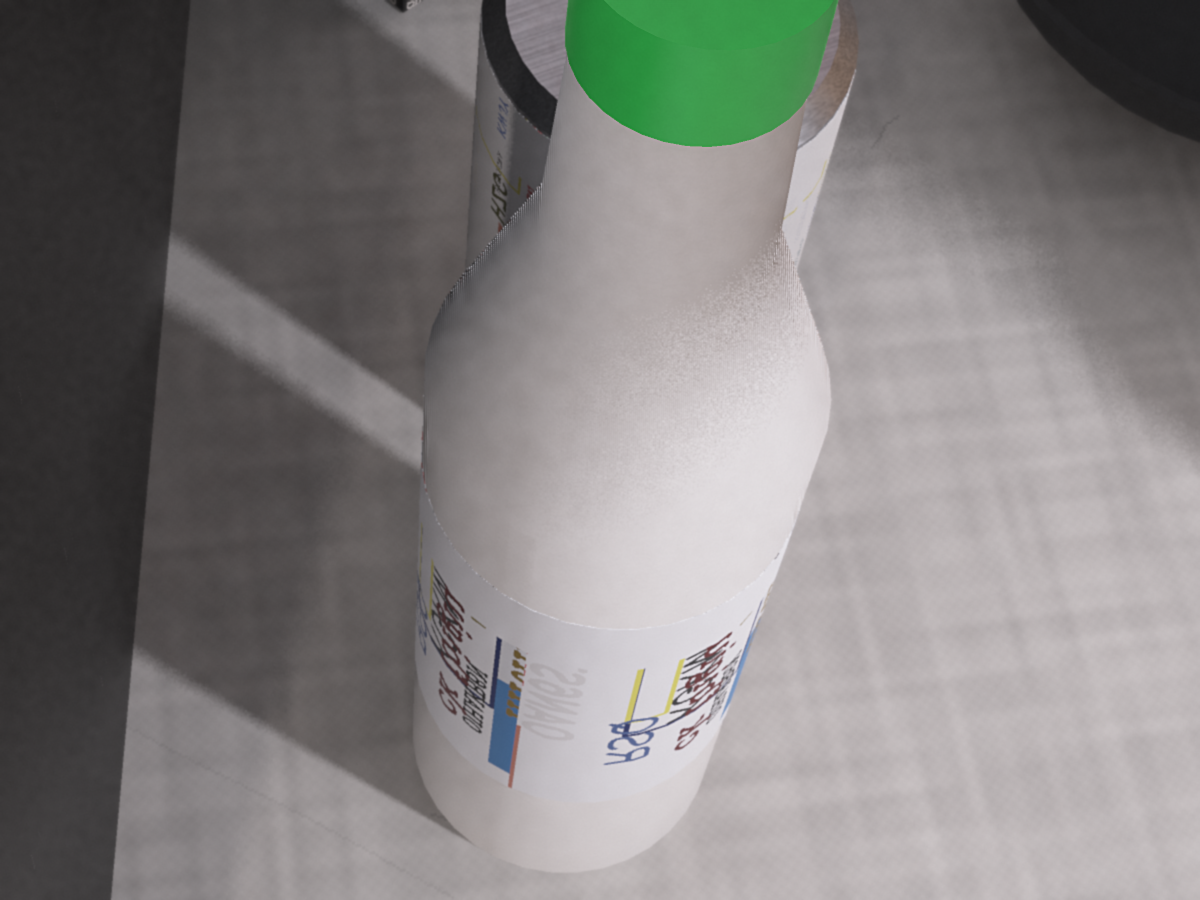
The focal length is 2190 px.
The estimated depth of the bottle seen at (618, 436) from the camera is 29.1 cm.
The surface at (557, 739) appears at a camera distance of 36.6 cm.
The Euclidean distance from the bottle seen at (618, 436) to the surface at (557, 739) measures 9.1 cm.
